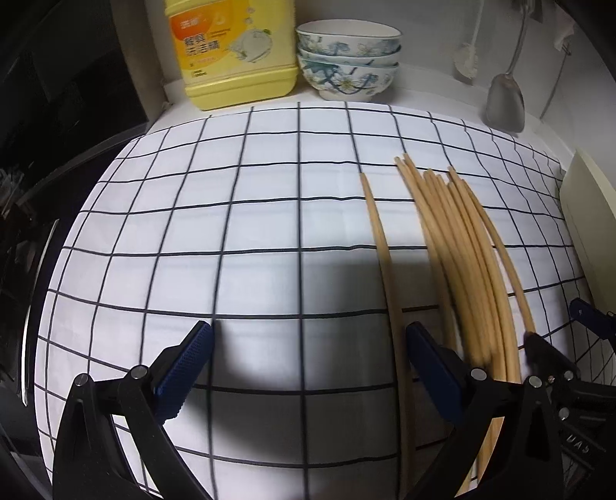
(1) What depth would a depth sensor at the camera report for the surface at 139,134 in centimeters? Reply in plain English.
Solution: Estimated at 22.4 cm.
(2) Range to the surface at 169,369 in centimeters? Reply in plain English.
Solution: Estimated at 6.7 cm.
(3) Compared with the surface at 164,343, is the surface at 298,143 closer to the camera? Answer yes or no.
Solution: No
(4) Give me the range from the camera to the surface at 230,152. Measure in centimeters. Reply in plain English.
Solution: About 17.6 cm from the camera.
